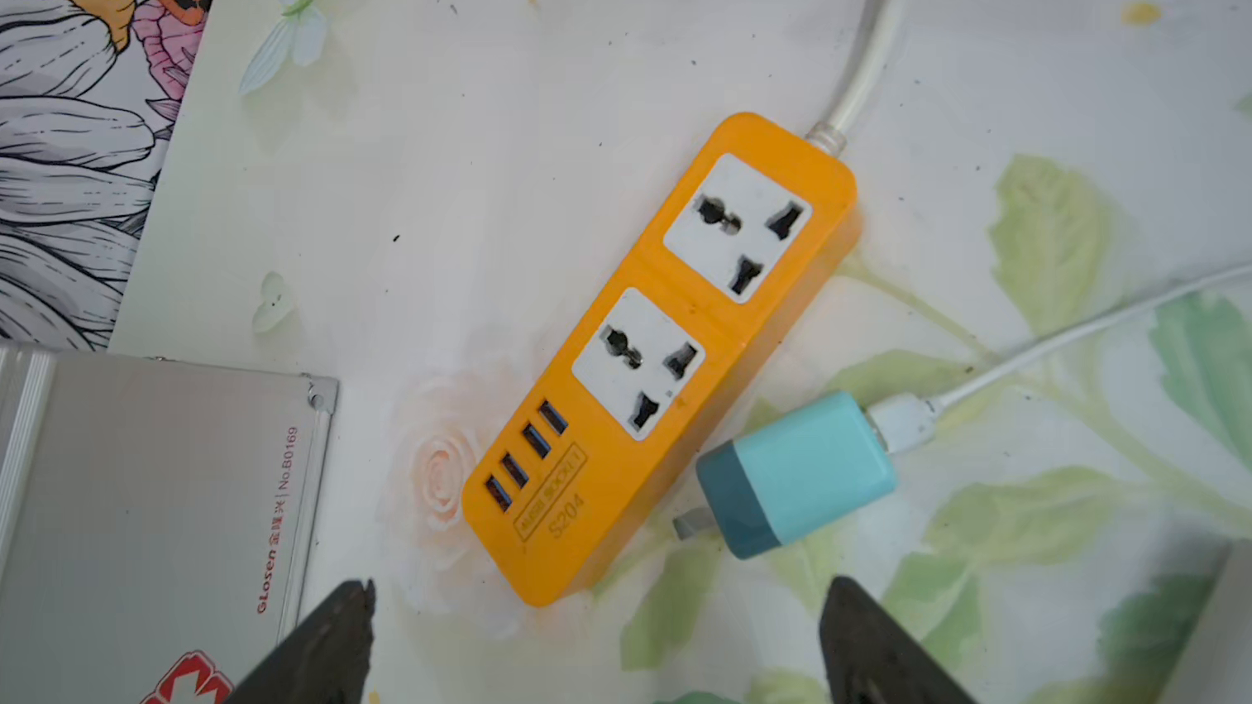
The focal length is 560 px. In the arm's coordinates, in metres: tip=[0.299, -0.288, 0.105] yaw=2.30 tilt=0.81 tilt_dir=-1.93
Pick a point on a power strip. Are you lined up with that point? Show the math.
Power strip: at (753, 230)
Going straight down, the gripper lands at: (736, 528)
Gap right in the image ≈ 0.017 m
Gap up in the image ≈ 0.084 m
Image right, in the arm's axes = (cos(yaw), sin(yaw)) = (cos(2.30), sin(2.30)) = (-0.666, 0.746)
Image up, in the arm's axes = (-sin(yaw), cos(yaw)) = (-0.746, -0.666)
Move = gap right × image right + gap up × image up = 0.017 × (-0.666, 0.746) + 0.084 × (-0.746, -0.666) = (-0.074, -0.043) m
New position = tip + move = (0.299, -0.288) + (-0.074, -0.043) = (0.225, -0.331) m
Distance to move = √((-0.074)² + (-0.043)²) = 0.086 m
Lined up (within 0.02 m)? 0.086 ≥ 0.02, so no
